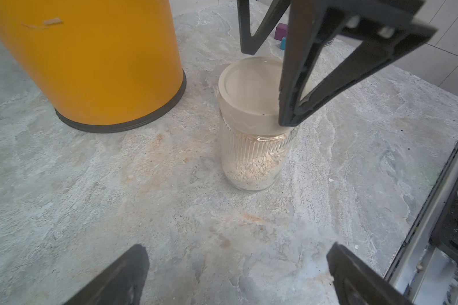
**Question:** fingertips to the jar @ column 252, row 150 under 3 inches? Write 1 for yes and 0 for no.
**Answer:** 0

